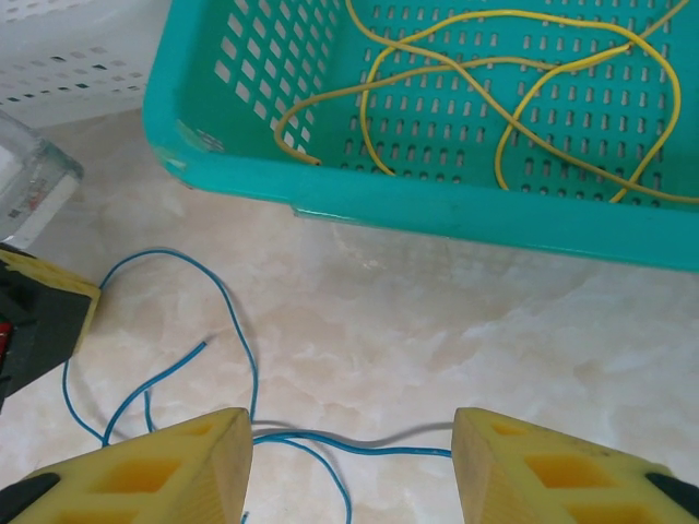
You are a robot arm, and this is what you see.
The white basket located at [66, 66] sideways from the fingers: how far, in centimetres? No need to be exact. Number only. Count right as positive. Answer: -14
Shift the hand to face the teal basket located at [437, 207]: how much over and up or down, in centimetres? No need to be exact. Number only. Use signs: + is right and up. Answer: 3, 3
Vertically, in the gripper's view, how far is the white basket located at [66, 66] from the jaws' center line, in centimetres? No need to be exact. Number only. Positive means up. Answer: 7
Robot self-check: advance 40 cm in gripper direction; still short of the white basket located at [66, 66]? Answer: No.
How far must the jaws travel forward to reach the level of the teal basket located at [437, 207], in centimetres? No need to be exact. Number only. Answer: 5
